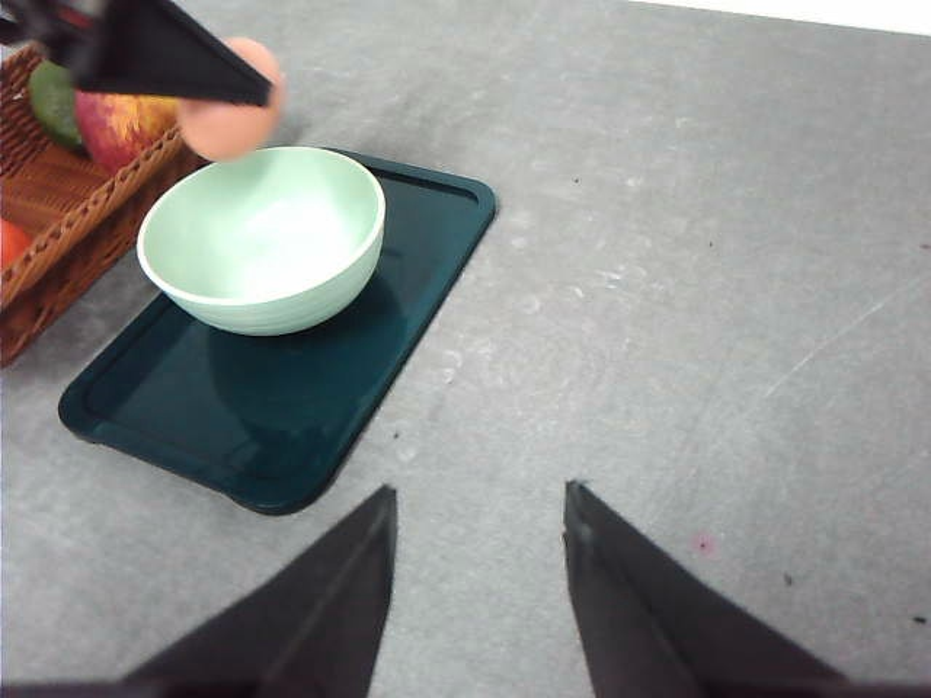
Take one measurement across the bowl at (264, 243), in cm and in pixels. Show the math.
Actual size ≈ 13.3 cm
Opposite edges: (137, 241), (381, 241)
Size in the image = 381 - 137 = 244 px
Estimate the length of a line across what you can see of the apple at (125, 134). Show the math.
Actual size ≈ 5.2 cm
Opposite edges: (80, 131), (159, 137)
Size in the image = √((159 - 80)² + (137 - 131)²) = 79 px
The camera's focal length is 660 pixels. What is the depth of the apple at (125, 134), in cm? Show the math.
Distance from the camera = focal length × actual size / size in the image = 660 × 5.2 / 79 = 43.4 cm
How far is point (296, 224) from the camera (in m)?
0.419
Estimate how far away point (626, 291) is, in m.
0.405
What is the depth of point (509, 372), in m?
0.369
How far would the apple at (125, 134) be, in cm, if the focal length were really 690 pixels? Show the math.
Distance from the camera = focal length × actual size / size in the image = 690 × 5.2 / 79 = 45.4 cm
